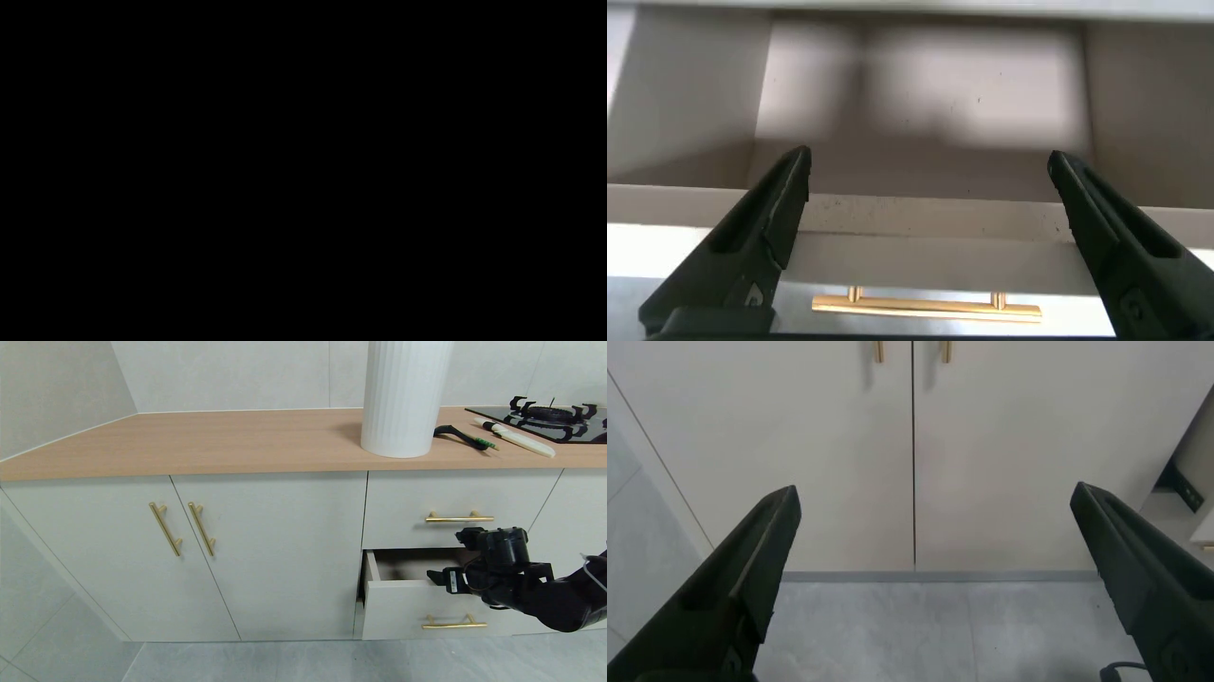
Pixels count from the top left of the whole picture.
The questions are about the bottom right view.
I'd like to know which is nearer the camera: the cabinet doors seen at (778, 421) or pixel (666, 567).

the cabinet doors seen at (778, 421)

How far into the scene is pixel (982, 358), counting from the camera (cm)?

approximately 46.7 cm

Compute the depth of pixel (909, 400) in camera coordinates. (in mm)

approximately 510 mm

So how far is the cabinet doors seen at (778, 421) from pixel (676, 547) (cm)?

approximately 34.8 cm

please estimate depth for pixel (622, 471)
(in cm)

approximately 55.8 cm

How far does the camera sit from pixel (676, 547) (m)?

approximately 0.677 m

